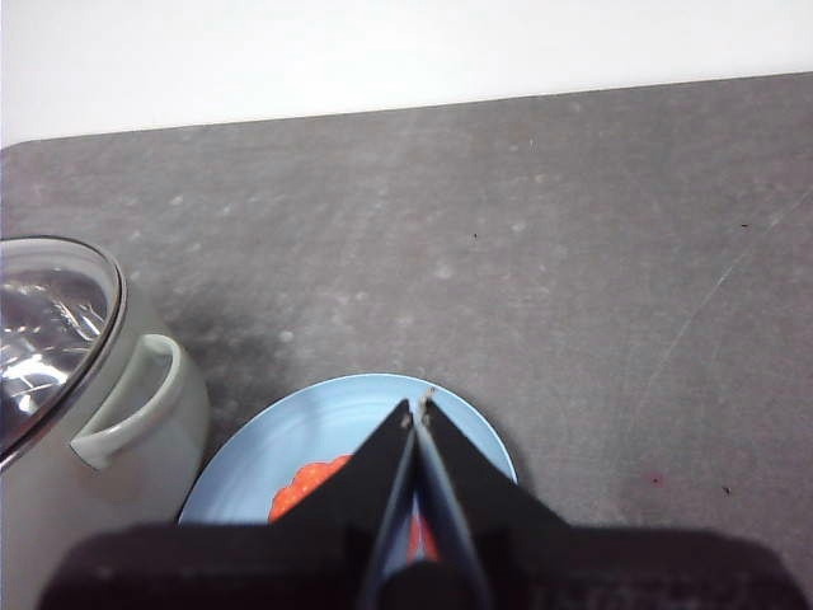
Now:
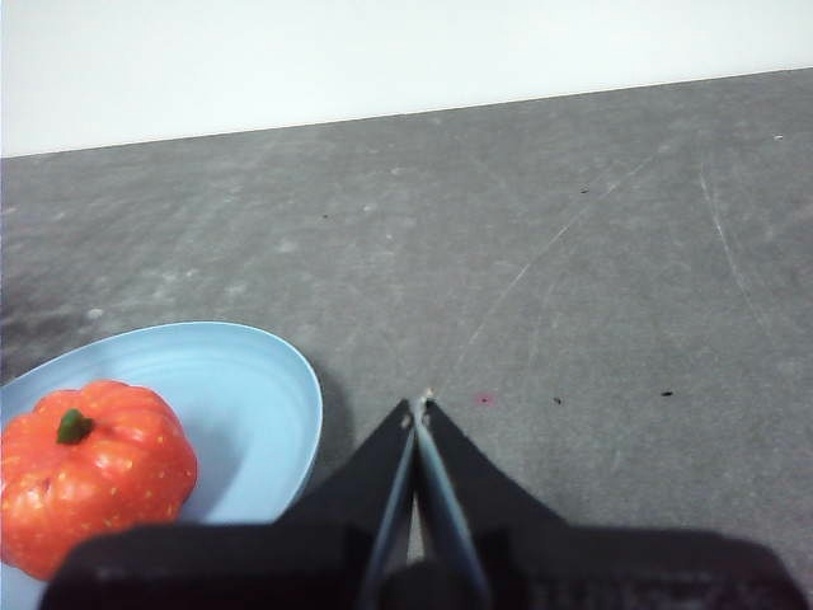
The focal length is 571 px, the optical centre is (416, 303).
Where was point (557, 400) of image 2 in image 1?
[725, 490]
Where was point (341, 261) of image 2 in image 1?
[499, 295]
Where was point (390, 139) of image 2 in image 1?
[529, 131]
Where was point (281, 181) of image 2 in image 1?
[425, 183]
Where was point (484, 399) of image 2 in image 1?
[656, 479]
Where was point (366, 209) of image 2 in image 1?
[515, 228]
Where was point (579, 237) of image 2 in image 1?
[742, 289]
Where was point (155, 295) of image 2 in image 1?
[334, 320]
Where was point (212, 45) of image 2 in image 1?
[352, 26]
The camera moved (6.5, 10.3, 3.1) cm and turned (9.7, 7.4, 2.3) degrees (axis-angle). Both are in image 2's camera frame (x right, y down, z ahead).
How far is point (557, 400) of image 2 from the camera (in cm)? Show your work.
Match in image 1: (725, 490)
Lens distortion: small
With the camera's turn undone = (725, 490) rotated by (-9.7, -7.4, -2.3) degrees = (662, 577)
Parallax in y = 577 - 400 = 177 px
Pixels from centre = 577 - 303 = 274 px
Depth = (focal length * move down - pixels from centre * move ahead) / parallax = (571 * 10.3 - 274 * 3.1) / 177 = (5881.3 - 849.4) / 177 = 5031.9 / 177 = 28.4 cm
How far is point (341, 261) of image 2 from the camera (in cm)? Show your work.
Match in image 1: (499, 295)
Lens distortion: small
With the camera's turn undone = (499, 295) rotated by (-9.7, -7.4, -2.3) degrees = (427, 390)
Parallax in y = 390 - 261 = 129 px
Pixels from centre = 390 - 303 = 87 px
Depth = (focal length * move down - pixels from centre * move ahead) / parallax = (571 * 10.3 - 87 * 3.1) / 129 = (5881.3 - 269.7) / 129 = 5611.6 / 129 = 43.5 cm
